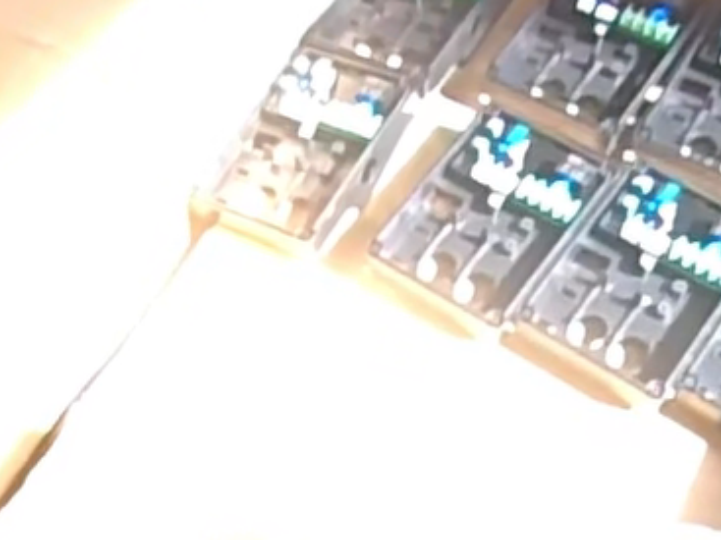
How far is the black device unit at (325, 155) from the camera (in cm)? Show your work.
Edges: (365, 65), (266, 226)
Physical size ~ 10.8 cm
Size in pixels = sqrt((365 - 266)**2 + (226 - 65)**2) = 189 px
Focal length ~ 1190 px
Distance from the camera = focal length * physical size / size in pixels = 1190 * 10.8 / 189 = 68.0 cm
